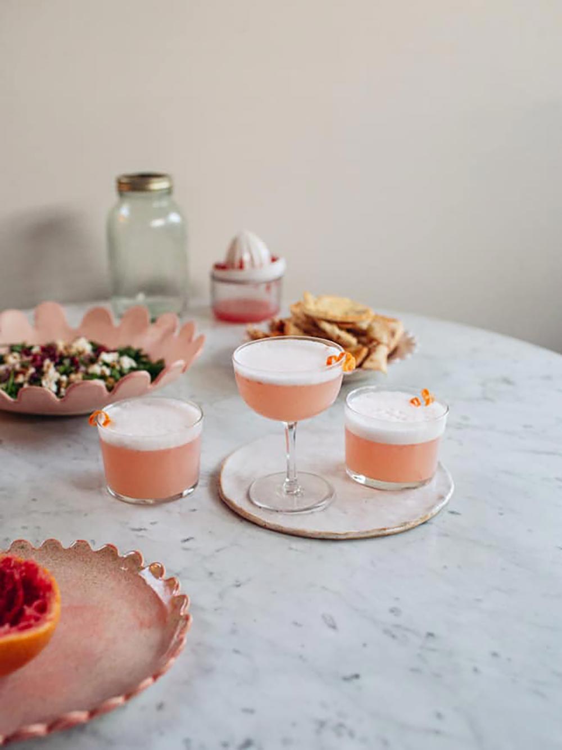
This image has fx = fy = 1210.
less depth (the short tumbler glass at pixel (152,451) vs the glass jar with gold lid at pixel (148,246)) = short tumbler glass
measured depth of the surface at (184,514) (centimeters) = 103
deeper object, the stack of crackers vs the round ceramic coaster = stack of crackers
measured depth of the gold jar lid at pixel (143,182) (centimeters) = 148
